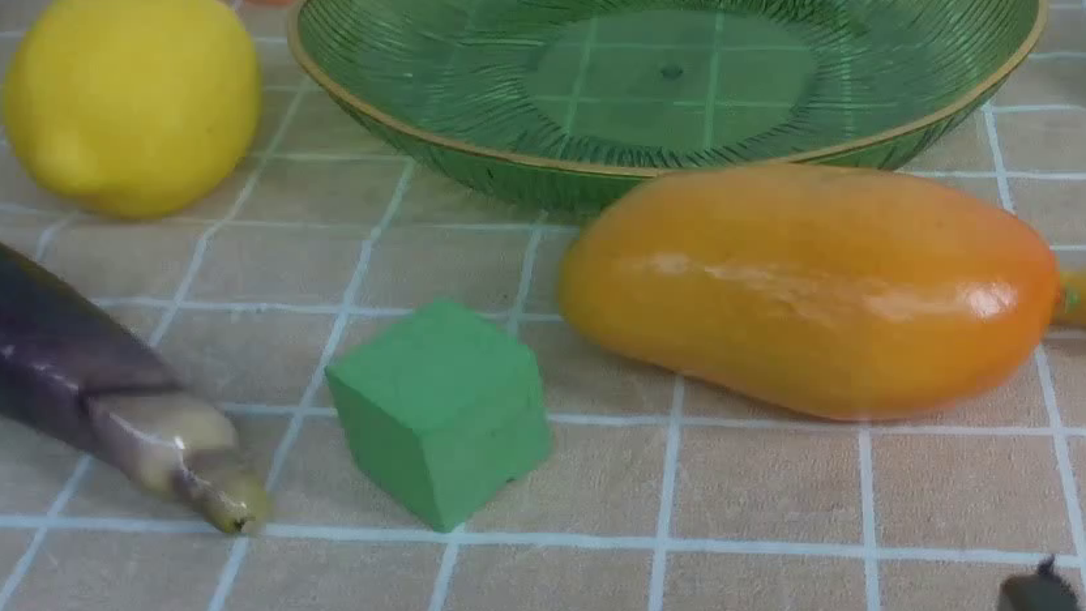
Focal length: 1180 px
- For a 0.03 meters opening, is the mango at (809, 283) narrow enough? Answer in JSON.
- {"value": false}
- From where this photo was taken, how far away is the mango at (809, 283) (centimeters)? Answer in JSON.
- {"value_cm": 26.9}
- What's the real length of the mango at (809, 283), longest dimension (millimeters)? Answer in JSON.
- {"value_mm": 118}
